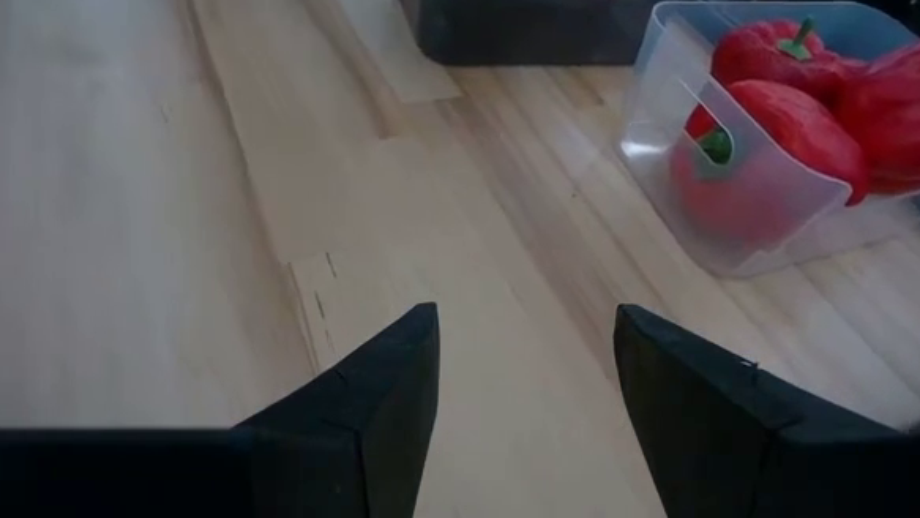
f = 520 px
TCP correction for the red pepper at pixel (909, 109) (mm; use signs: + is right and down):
(+193, -27)
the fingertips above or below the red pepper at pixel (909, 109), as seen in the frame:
below
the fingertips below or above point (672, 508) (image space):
above
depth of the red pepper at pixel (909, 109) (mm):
244
